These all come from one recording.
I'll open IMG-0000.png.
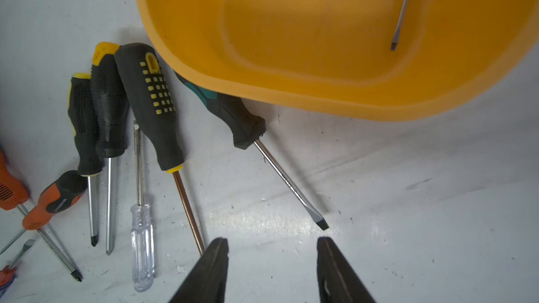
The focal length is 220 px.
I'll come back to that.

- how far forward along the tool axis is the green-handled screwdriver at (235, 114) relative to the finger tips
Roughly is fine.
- ~7 cm.
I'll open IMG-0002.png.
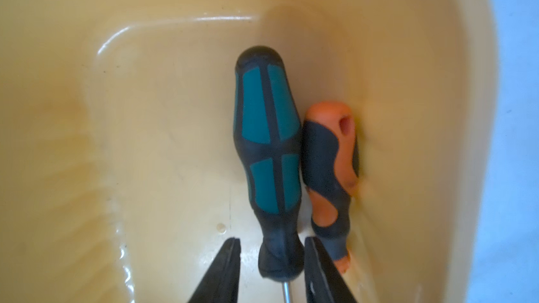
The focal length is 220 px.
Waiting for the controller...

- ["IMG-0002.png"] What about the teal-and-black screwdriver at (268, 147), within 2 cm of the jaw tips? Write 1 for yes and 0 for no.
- 0
